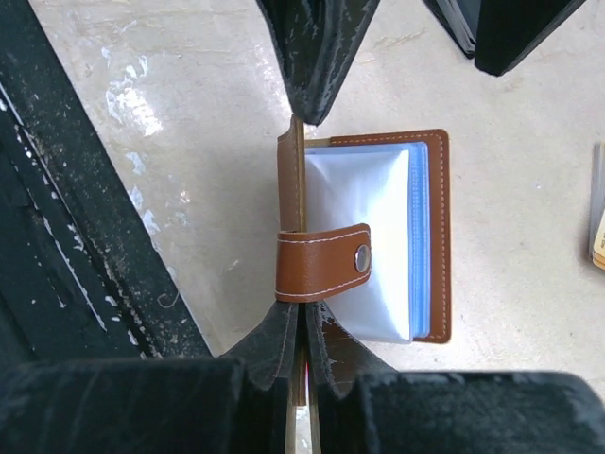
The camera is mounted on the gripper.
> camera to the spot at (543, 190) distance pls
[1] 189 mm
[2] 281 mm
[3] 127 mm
[2]
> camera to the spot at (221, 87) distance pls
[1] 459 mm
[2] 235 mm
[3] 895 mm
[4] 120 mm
[2]
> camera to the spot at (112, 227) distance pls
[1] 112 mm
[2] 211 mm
[2]
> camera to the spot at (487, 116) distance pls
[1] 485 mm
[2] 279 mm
[2]
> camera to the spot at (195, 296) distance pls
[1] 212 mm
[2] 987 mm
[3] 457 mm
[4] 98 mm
[1]
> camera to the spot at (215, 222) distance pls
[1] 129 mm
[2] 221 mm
[2]
